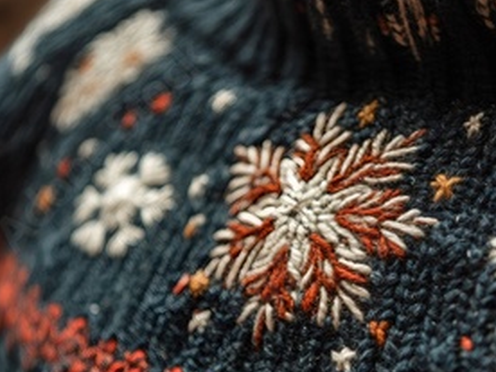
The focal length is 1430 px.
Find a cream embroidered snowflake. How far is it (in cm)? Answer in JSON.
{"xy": [313, 223], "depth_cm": 49.8}
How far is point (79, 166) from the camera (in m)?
0.58
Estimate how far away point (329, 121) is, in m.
0.52
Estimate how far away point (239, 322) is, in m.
0.51
